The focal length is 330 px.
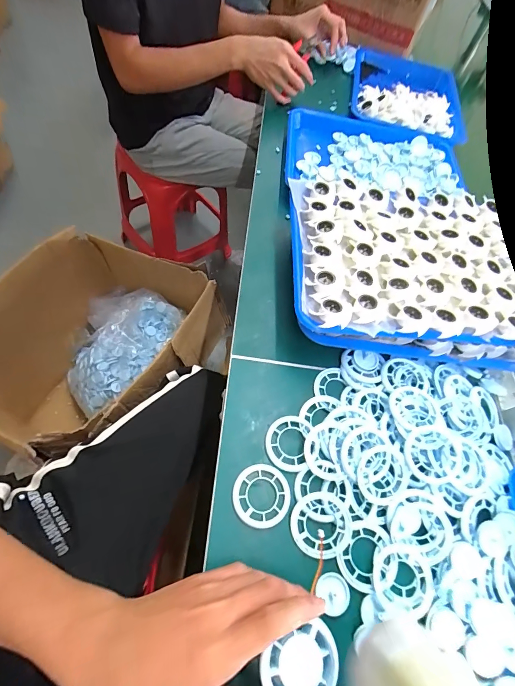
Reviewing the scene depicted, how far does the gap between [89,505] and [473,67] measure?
6.837ft

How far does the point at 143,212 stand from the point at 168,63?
30.80 inches

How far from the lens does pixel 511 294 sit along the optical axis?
40.1cm

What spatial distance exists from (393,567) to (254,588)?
0.142 m

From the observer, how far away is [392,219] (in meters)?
0.439

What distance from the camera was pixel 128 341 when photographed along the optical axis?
0.893 m

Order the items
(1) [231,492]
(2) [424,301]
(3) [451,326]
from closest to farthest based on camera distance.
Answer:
1. (1) [231,492]
2. (3) [451,326]
3. (2) [424,301]

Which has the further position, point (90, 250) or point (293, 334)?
point (90, 250)

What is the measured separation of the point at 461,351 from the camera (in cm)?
41.5

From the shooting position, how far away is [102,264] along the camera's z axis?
939 millimetres

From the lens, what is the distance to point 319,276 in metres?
0.384

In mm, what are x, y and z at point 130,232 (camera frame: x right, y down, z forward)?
(-492, -429, 1277)

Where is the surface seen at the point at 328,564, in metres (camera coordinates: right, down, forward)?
(0.067, 0.209, 0.311)

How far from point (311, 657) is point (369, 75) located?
1.033 metres

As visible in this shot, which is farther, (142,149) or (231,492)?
(142,149)

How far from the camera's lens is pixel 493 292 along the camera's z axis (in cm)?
40.8

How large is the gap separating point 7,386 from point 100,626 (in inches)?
41.03

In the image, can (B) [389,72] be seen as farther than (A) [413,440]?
Yes

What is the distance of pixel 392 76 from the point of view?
31.39 inches

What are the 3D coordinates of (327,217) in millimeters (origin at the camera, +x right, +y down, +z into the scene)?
(91, -162, 426)

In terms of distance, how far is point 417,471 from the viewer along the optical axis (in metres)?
0.339

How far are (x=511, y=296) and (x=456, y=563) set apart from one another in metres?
0.302

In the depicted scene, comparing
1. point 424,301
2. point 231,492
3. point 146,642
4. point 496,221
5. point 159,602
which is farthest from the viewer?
point 496,221
